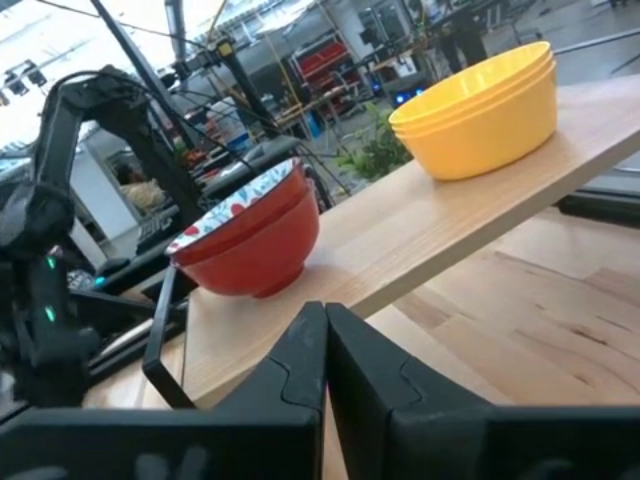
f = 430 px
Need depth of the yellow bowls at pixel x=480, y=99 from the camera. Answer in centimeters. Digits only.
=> 29.1
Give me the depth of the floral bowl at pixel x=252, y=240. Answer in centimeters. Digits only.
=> 26.4
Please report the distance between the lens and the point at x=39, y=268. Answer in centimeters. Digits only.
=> 44.8
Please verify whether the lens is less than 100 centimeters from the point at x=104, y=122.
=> Yes.
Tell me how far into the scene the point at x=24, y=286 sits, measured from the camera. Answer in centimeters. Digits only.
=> 43.3
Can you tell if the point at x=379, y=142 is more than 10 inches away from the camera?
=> Yes.
